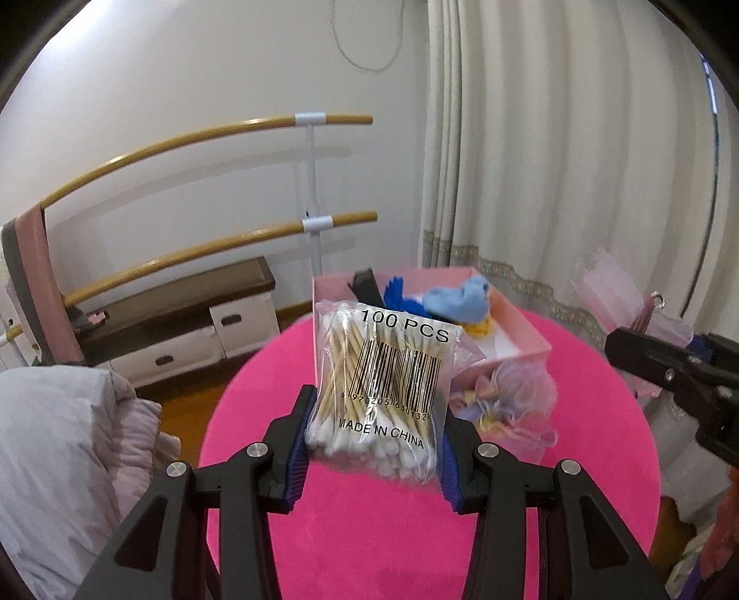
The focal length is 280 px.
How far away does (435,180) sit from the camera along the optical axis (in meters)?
1.543

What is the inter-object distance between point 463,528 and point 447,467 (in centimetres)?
17.4

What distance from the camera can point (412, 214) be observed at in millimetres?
1652

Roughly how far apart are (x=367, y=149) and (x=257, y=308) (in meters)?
0.963

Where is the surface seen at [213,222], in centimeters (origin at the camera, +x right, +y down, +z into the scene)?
(-76.3, -46.3, 126.4)

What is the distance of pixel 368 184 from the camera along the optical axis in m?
1.457

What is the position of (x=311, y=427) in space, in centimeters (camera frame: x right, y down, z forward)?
(-1.8, 3.7, 9.1)

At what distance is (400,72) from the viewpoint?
1.142 m

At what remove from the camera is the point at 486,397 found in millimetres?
269

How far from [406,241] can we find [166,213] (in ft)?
4.474

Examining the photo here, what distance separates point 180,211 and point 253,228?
398 millimetres

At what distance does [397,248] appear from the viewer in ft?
5.726

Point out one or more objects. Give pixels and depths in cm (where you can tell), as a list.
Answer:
- pink round table (370, 531): 19.2 cm
- low cabinet (180, 333): 113.8 cm
- grey quilt (60, 453)

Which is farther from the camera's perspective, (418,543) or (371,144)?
(371,144)

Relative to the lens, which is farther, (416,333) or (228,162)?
(228,162)

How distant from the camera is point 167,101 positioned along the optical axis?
82.9cm

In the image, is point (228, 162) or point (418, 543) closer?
point (418, 543)

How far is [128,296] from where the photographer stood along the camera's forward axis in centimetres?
121.5
